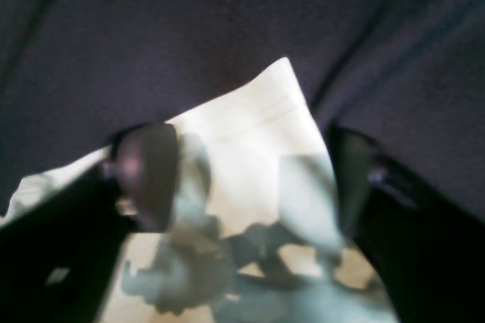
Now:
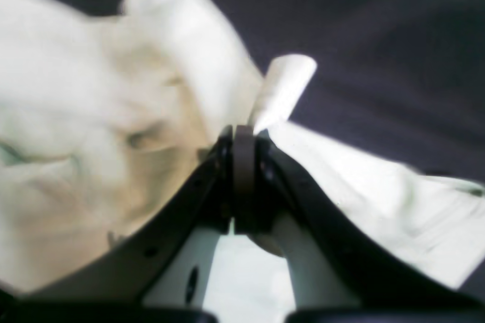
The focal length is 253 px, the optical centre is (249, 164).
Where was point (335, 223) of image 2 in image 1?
on the gripper
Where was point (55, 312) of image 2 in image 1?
on the gripper
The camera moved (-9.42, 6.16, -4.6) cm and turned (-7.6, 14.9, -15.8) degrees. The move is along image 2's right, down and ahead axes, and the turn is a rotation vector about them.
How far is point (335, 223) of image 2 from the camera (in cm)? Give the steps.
Same point in image 1: it moves with the camera, so can't triangulate
Depth by eye ≈ 6.7 cm
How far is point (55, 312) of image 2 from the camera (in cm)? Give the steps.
Same point in image 1: it moves with the camera, so can't triangulate
Depth by eye ≈ 3.8 cm
